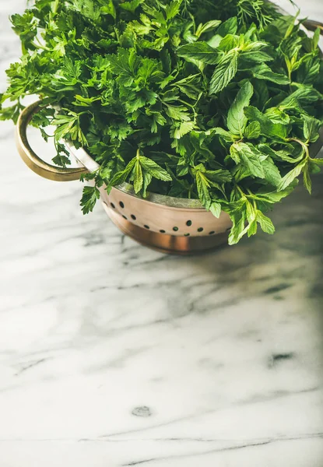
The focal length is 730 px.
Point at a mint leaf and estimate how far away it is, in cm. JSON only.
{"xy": [224, 72], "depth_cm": 60.7}
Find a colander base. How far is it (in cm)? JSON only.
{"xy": [167, 239], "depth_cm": 75.3}
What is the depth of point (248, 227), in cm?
60.4
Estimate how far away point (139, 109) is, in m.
0.61
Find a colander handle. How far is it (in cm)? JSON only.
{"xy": [34, 157], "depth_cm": 64.1}
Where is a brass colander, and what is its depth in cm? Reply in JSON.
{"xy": [137, 210], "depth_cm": 66.5}
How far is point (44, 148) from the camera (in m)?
0.84
